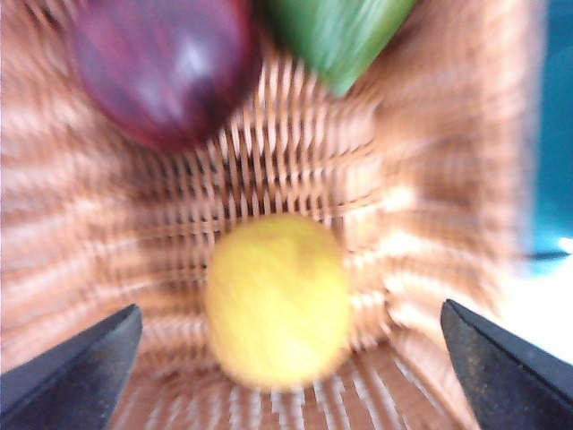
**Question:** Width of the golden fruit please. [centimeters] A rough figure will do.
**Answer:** around 6 cm

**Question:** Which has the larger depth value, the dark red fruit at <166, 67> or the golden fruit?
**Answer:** the golden fruit

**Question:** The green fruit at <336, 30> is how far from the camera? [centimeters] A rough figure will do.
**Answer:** around 12 cm

